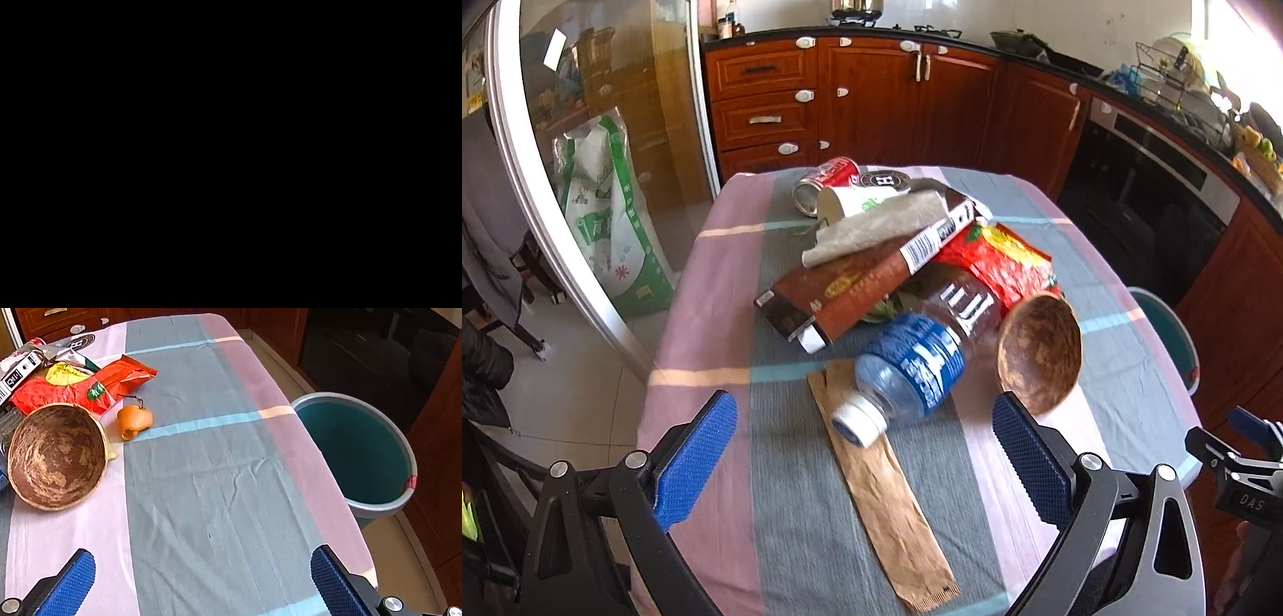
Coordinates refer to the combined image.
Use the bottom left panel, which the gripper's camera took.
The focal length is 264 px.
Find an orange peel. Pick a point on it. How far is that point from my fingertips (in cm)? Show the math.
Where the fingertips would meet: at (205, 549), depth: about 12.9 cm
Orange peel: at (134, 419), depth: about 26.7 cm
Forward = object depth - fingertip depth = 26.7 - 12.9 = 13.8 cm
Right of the fingertips: about -7.3 cm
Down from the fingertips: about -9.7 cm
Straight-line distance = sqrt(forward^2 + right^2 + down^2) = sqrt(13.8^2 + (-7.3)^2 + (-9.7)^2) = 18.4 cm
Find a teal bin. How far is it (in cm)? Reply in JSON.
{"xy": [357, 453], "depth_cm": 45.2}
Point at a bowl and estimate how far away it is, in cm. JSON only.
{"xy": [57, 458], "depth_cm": 24.2}
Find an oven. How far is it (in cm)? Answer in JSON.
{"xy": [378, 312], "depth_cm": 51.5}
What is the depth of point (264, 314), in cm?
114.2
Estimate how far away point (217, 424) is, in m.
0.287
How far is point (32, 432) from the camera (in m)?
0.222
